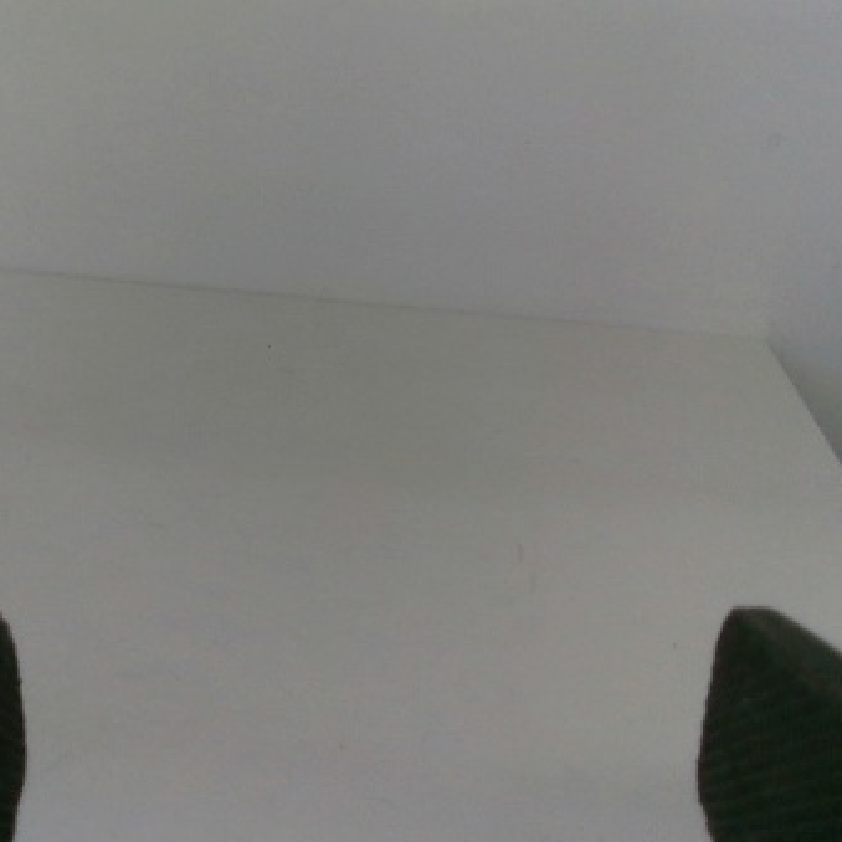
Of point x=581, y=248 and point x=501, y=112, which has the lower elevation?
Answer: point x=581, y=248
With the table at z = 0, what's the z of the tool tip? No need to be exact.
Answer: 17 cm
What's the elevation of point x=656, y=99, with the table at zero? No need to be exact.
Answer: 13 cm
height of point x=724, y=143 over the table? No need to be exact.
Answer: 11 cm
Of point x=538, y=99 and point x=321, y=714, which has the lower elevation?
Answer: point x=321, y=714
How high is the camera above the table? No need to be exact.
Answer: 26 cm
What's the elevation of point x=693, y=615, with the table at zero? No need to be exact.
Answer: 0 cm
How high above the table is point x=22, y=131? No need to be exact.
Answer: 8 cm
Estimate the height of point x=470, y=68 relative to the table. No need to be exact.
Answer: 13 cm
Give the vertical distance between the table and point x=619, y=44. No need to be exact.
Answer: 15 cm
